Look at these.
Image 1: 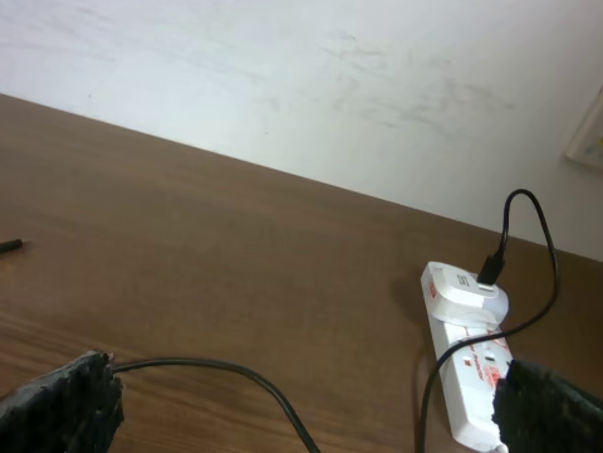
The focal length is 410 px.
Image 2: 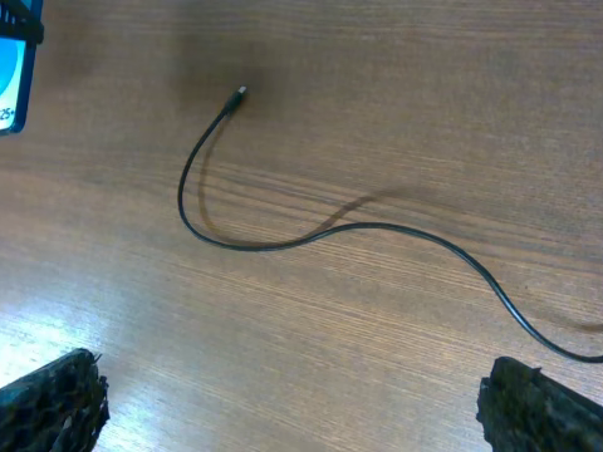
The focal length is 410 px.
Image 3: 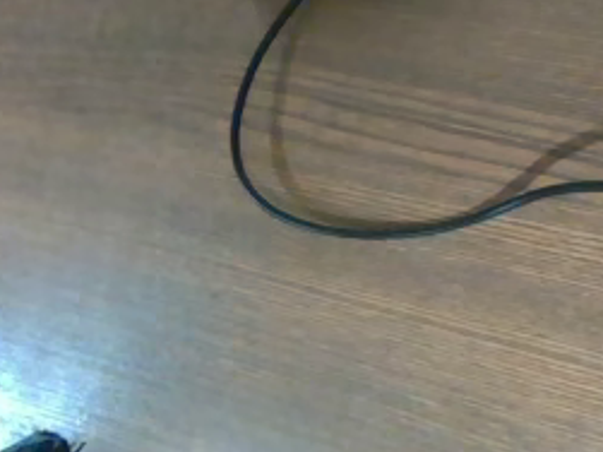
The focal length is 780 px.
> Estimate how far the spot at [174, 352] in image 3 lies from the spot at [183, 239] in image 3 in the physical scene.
5.8 centimeters
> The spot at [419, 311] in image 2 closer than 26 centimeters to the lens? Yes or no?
No
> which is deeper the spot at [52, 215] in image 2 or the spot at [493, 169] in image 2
The spot at [52, 215] in image 2
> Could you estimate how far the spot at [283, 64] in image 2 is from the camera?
38.8 centimeters
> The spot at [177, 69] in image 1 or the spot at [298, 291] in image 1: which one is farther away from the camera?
The spot at [177, 69] in image 1
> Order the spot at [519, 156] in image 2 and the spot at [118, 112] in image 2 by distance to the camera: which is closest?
The spot at [519, 156] in image 2
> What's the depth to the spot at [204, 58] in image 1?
55.8 centimeters
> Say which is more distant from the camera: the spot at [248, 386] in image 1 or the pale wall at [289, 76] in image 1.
The pale wall at [289, 76] in image 1
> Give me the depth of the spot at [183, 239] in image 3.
42.3 centimeters
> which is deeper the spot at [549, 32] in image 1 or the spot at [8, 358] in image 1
The spot at [549, 32] in image 1
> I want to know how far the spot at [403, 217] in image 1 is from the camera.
59.4 centimeters
